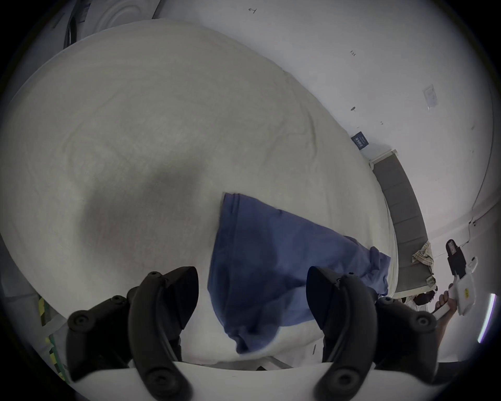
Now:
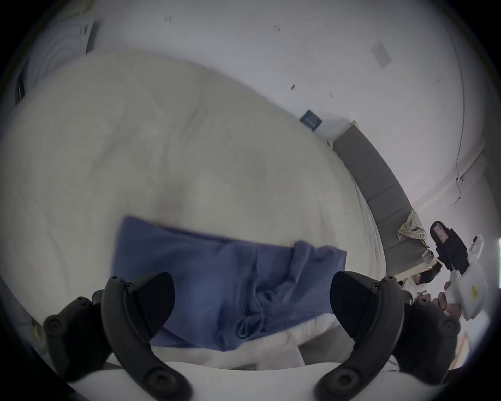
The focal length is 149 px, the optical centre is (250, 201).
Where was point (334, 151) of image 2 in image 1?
[374, 173]
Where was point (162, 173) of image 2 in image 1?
[312, 179]
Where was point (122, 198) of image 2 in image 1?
[296, 194]
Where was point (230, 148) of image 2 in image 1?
[334, 165]
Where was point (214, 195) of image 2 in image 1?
[335, 204]
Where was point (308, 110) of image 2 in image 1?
[360, 132]
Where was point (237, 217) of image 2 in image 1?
[344, 222]
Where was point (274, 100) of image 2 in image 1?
[333, 115]
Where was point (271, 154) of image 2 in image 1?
[349, 174]
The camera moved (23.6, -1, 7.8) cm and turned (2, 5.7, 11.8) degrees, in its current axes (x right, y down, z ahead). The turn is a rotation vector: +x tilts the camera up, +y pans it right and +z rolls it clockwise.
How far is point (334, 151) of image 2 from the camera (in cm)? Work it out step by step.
In image 1: (374, 173)
Lens distortion: too large to triangulate
Estimated depth: about 108.0 cm
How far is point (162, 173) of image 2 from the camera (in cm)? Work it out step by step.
In image 1: (312, 179)
Lens distortion: too large to triangulate
Estimated depth: about 22.0 cm
